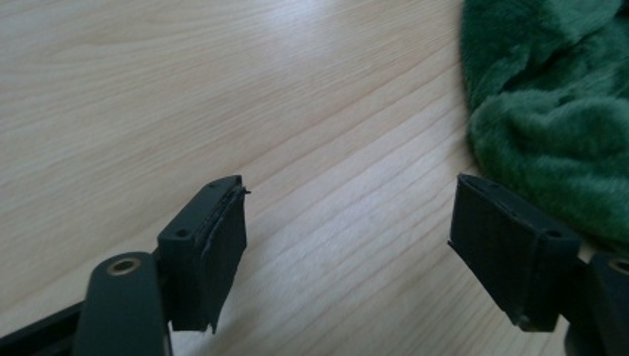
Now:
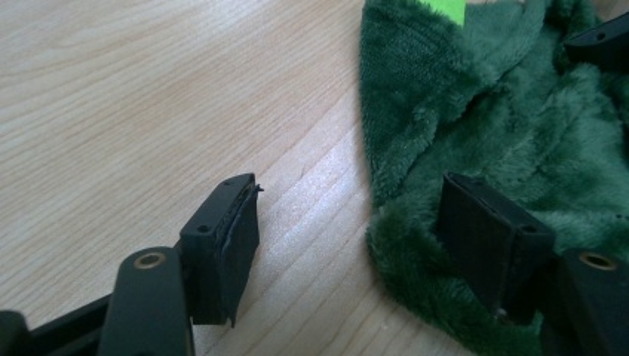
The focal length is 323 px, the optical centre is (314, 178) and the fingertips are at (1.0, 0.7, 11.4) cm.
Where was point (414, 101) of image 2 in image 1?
[508, 46]
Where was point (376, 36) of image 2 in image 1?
[477, 4]
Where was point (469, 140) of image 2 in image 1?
[550, 83]
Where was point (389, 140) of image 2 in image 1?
[489, 66]
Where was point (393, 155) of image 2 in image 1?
[493, 71]
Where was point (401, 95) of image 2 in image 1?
[495, 45]
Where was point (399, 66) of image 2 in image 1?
[496, 25]
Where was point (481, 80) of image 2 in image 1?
[565, 36]
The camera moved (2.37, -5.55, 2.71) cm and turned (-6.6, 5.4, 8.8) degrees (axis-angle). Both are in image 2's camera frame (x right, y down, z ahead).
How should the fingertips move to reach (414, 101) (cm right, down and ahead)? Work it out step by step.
In image 1: (508, 46)
Lens distortion: small
With the camera's turn undone = (508, 46) rotated by (6.6, -5.4, -8.8) degrees = (454, -19)
Disparity in y = -19 - 101 = -120 px
Pixels from centre = -19 - 178 = -197 px
Depth = (focal length * move down - pixels from centre * move ahead) / disparity = (323 * (-5.55) - (-197) * 2.71) / (-120) = (-1792.65 - (-533.87)) / (-120) = -1258.78 / (-120) = 10.5 cm
Right of the camera = (x - centre x) * depth / focal length = (414 - 314) * 10.5 / 323 = 3.3 cm
Down from the camera = (y - centre y) * depth / focal length = (101 - 178) * 10.5 / 323 = -2.5 cm
From the fingertips = (right, down, depth) - fingertips = (3.3, -2.5, 10.5) - (1.0, 0.7, 11.4) = (2.3, -3.2, -0.9) cm
Would the fingertips close on that exact spot? no
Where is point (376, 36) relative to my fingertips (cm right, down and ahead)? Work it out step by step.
In image 1: (477, 4)
Lens distortion: small
With the camera's turn undone = (477, 4) rotated by (6.6, -5.4, -8.8) degrees = (419, -61)
Disparity in y = -61 - 36 = -97 px
Pixels from centre = -61 - 178 = -239 px
Depth = (focal length * move down - pixels from centre * move ahead) / disparity = (323 * (-5.55) - (-239) * 2.71) / (-97) = (-1792.65 - (-647.69)) / (-97) = -1144.96 / (-97) = 11.8 cm
Right of the camera = (x - centre x) * depth / focal length = (376 - 314) * 11.8 / 323 = 2.3 cm
Down from the camera = (y - centre y) * depth / focal length = (36 - 178) * 11.8 / 323 = -5.2 cm
From the fingertips = (right, down, depth) - fingertips = (2.3, -5.2, 11.8) - (1.0, 0.7, 11.4) = (1.3, -5.9, 0.4) cm
Would the fingertips close on that exact spot? no
